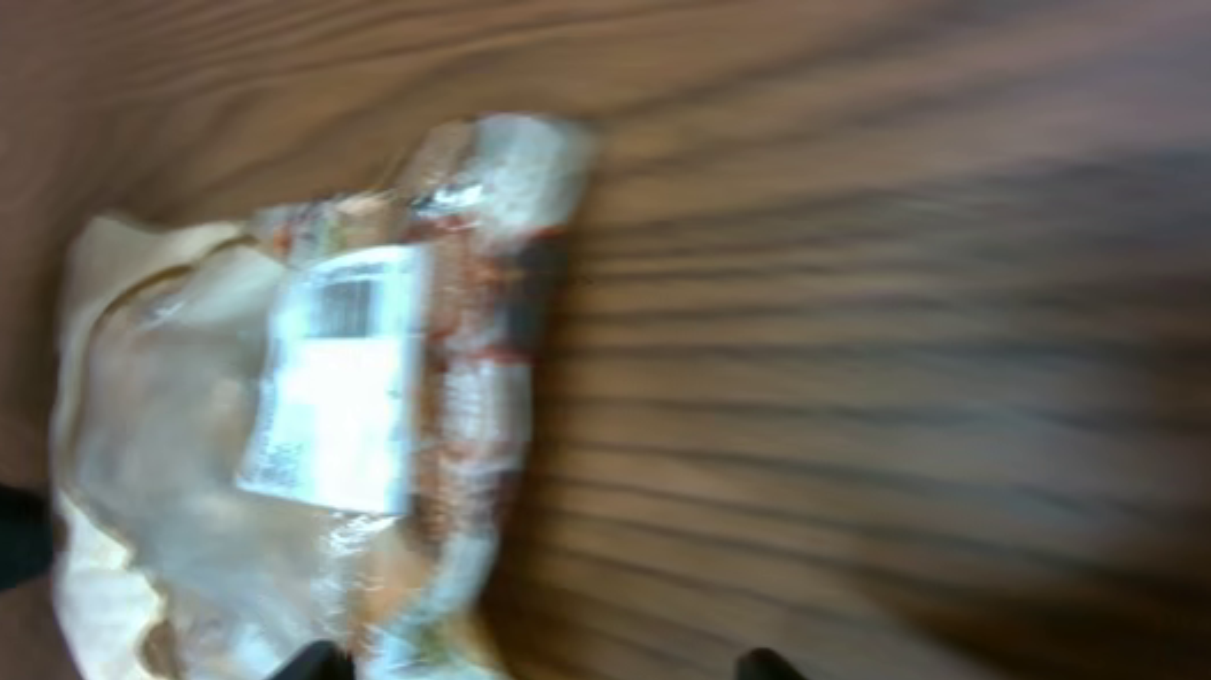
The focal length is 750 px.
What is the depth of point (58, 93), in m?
0.275
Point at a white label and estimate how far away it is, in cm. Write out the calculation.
Pixel: (329, 449)
Edges: (321, 503), (343, 256)
Size in pixels = √((343 − 321)² + (503 − 256)²) = 248 px
Actual size ≈ 4.7 cm
Depth = focal length × actual size / size in pixels = 750 × 4.7 / 248 = 14.2 cm
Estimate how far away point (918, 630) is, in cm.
10.5
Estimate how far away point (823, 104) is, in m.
0.109
